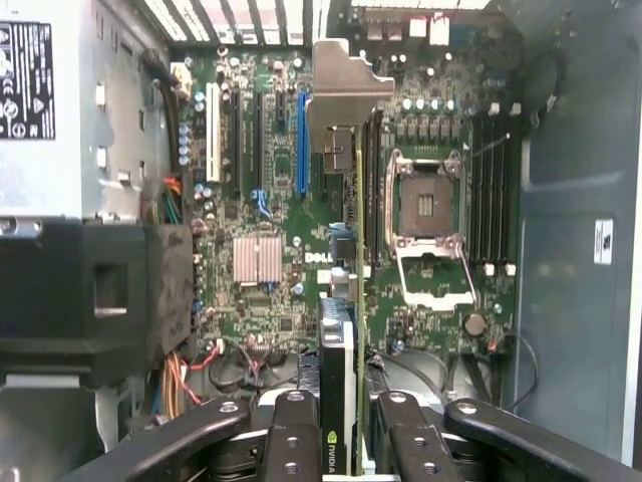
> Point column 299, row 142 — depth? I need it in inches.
14.3
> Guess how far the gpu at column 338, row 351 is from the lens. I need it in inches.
4.9
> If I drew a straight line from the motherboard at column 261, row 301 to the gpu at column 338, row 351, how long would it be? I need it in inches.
10.2
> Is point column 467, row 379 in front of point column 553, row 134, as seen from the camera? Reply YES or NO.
NO
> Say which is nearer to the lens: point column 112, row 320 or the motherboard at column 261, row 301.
point column 112, row 320
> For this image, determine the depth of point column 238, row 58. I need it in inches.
14.3
